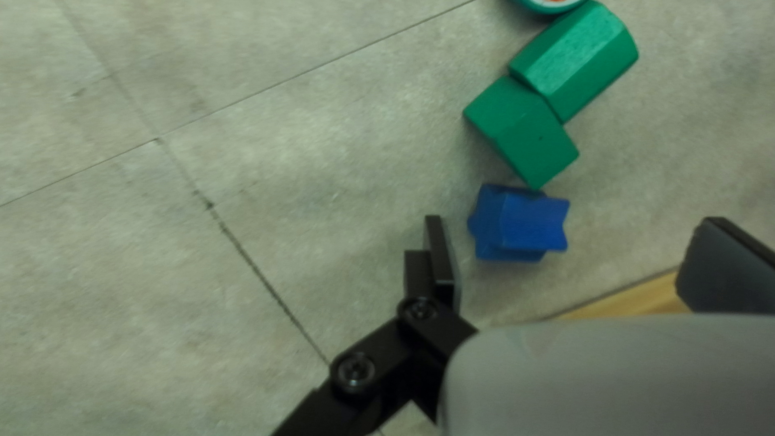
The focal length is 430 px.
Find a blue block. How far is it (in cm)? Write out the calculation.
Position in the image: (515, 221)
Edges: (468, 221), (562, 225)
Apparent span = sqrt((562 - 468)^2 + (225 - 221)^2) = 94 px
True span: about 5.0 cm
Depth = focal length * true span / apparent span = 430 * 5.0 / 94 = 22.9 cm
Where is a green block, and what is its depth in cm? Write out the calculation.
Position in the image: (579, 55)
Edges: (548, 27), (602, 90)
Apparent span = sqrt((602 - 548)^2 + (90 - 27)^2) = 83 px
True span: about 3.6 cm
Depth = focal length * true span / apparent span = 430 * 3.6 / 83 = 18.7 cm
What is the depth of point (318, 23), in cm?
17.9
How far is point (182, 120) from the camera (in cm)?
18.9
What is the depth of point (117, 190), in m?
0.199
